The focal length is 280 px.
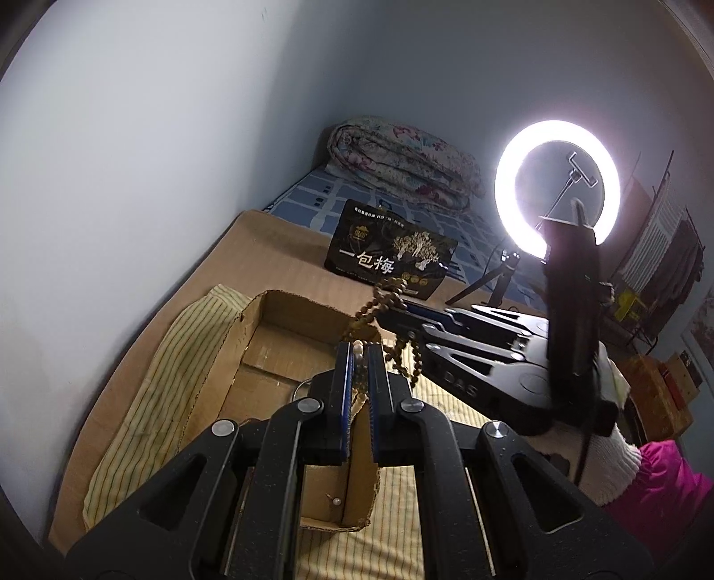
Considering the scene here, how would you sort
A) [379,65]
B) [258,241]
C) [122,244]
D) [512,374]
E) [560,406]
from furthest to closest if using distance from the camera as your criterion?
[379,65] → [258,241] → [122,244] → [512,374] → [560,406]

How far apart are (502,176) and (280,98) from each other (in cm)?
46.5

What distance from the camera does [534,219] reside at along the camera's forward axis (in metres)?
0.401

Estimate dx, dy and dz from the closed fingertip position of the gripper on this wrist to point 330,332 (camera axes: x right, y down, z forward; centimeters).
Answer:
(-3.6, 3.3, 23.3)

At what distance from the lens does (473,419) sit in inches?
13.77

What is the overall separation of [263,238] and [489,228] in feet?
4.142

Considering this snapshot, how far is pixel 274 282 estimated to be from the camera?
0.449 m

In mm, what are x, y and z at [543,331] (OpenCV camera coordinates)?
(133, 36, 163)

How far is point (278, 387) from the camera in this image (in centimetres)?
29.5

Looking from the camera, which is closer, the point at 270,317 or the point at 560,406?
the point at 560,406

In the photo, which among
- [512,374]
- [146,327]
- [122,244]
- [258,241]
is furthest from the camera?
[258,241]

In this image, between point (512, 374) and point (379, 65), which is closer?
point (512, 374)

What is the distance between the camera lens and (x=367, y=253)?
1.673 ft

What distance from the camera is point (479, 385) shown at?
115mm

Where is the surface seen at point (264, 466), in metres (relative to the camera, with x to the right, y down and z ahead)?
(-0.021, 0.041, 0.049)

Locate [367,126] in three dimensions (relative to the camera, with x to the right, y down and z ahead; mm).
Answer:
(39, -617, 970)

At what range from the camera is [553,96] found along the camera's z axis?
103.0 centimetres

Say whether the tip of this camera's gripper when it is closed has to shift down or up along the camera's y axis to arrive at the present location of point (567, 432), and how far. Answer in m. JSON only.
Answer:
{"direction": "down", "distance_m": 0.039}

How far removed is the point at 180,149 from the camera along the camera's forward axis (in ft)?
0.865

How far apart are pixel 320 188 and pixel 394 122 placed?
458 mm

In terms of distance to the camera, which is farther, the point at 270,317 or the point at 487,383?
the point at 270,317

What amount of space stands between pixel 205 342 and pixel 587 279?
0.368 meters

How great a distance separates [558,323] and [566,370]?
2.4cm

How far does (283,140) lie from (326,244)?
1.005ft

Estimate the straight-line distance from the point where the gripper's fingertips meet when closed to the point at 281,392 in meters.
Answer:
0.206

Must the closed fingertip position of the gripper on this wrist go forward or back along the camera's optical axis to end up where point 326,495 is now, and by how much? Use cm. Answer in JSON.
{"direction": "forward", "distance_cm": 8.2}

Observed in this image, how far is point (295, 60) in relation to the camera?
0.434 meters
